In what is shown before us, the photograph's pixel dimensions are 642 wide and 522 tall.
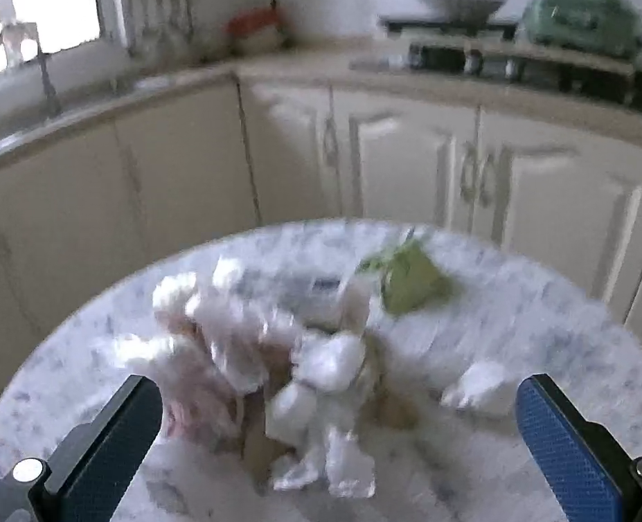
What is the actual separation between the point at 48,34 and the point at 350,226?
150.8 cm

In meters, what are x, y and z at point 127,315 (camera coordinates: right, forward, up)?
(-0.185, 0.376, -0.052)

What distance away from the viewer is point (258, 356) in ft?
0.86

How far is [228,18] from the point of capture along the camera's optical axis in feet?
5.16

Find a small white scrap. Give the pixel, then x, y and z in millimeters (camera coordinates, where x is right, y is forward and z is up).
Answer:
[477,385], at (97, 245, -78)

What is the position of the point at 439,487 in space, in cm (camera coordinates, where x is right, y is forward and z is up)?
(6.7, 21.4, -13.0)

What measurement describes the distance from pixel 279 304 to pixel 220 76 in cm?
105.6

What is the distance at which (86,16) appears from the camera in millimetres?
1268

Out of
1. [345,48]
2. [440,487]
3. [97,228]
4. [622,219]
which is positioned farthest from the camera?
[345,48]

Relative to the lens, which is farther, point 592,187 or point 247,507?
point 592,187

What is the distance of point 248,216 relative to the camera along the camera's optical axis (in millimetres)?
1404

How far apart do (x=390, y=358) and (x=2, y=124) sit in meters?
1.46

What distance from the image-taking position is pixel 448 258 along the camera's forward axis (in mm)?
402

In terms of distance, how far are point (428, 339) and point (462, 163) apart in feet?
1.99

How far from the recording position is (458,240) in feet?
1.41

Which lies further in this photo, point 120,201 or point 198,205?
point 198,205

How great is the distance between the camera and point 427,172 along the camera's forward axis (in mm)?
903

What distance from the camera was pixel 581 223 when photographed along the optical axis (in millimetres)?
695
